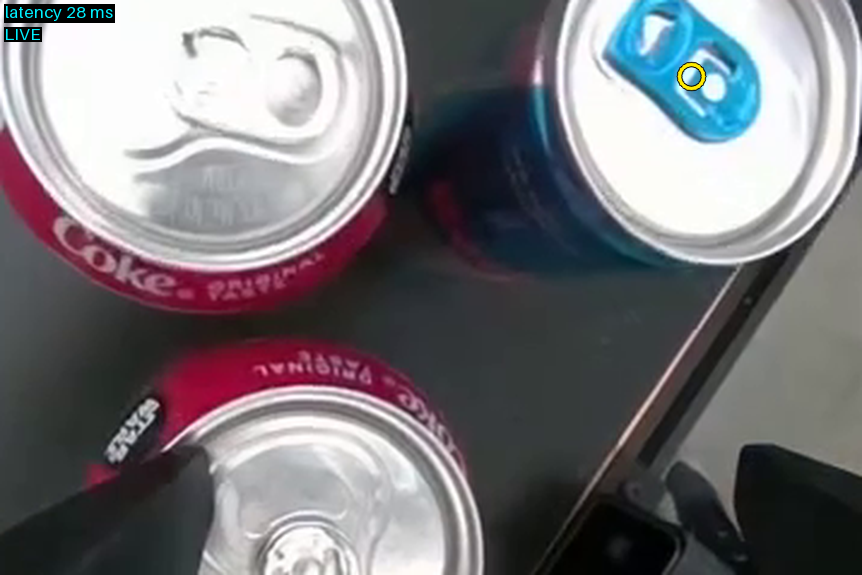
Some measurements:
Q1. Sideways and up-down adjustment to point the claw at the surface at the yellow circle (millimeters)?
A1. Right: 32 mm, then up: 54 mm.

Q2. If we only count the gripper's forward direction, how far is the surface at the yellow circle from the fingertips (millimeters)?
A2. ~22 mm.

